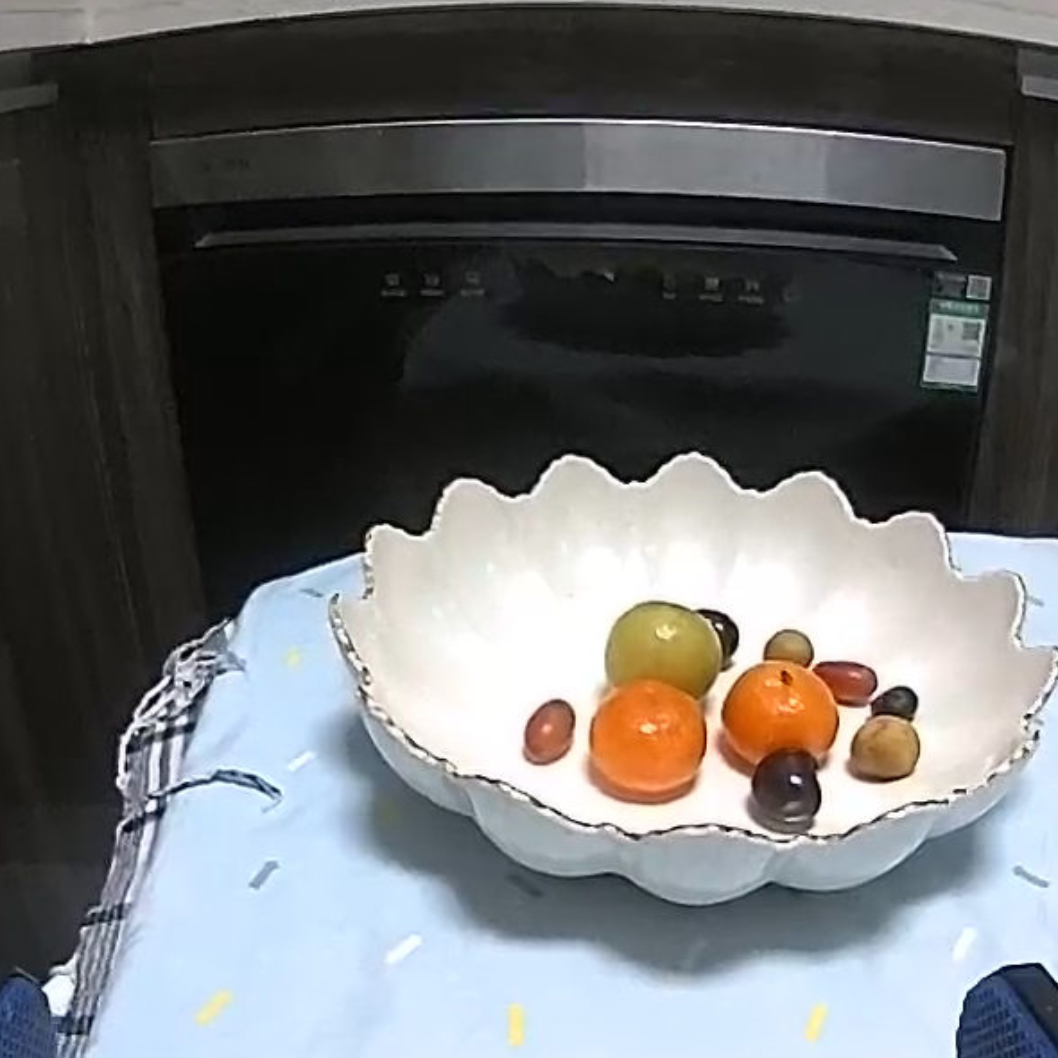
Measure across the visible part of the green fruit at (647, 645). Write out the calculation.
Real span ~ 4.7 cm
Endpoints: (607, 641), (720, 654)
Apparent span = sqrt((720 - 607)**2 + (654 - 641)**2) = 114 px
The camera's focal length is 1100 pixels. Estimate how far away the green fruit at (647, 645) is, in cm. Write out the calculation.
Distance from the camera = focal length * real span / apparent span = 1100 * 4.7 / 114 = 45.4 cm
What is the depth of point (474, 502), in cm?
50.8
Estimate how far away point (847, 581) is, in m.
0.504
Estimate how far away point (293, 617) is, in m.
0.542
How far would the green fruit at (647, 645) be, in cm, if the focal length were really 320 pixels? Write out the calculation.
Distance from the camera = focal length * real span / apparent span = 320 * 4.7 / 114 = 13.2 cm
